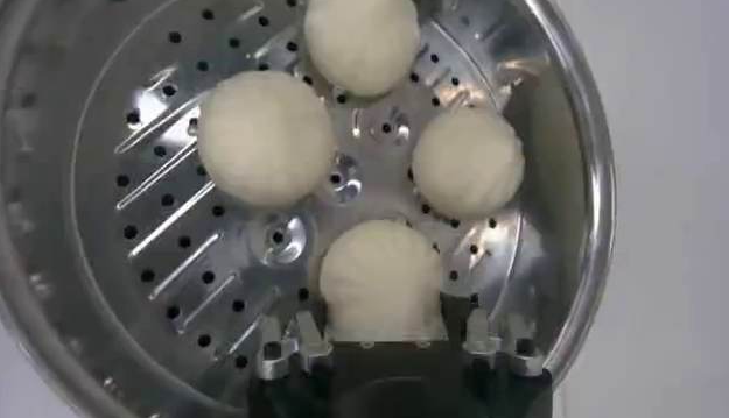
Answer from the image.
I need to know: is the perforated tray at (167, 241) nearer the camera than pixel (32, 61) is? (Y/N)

N

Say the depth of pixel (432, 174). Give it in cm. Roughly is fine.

The depth is 24 centimeters.

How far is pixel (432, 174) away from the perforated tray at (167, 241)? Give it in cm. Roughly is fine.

Estimated: 16 centimeters.

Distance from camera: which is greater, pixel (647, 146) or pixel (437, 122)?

Pixel (647, 146).

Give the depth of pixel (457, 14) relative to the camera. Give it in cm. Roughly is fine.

Roughly 25 centimeters.

